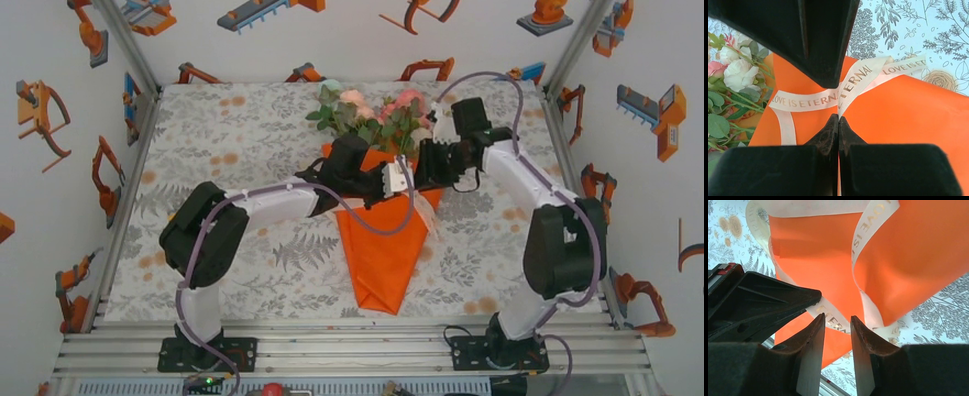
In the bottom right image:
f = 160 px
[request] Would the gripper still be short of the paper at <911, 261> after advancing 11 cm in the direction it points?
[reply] no
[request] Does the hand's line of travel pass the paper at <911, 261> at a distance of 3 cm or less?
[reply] no
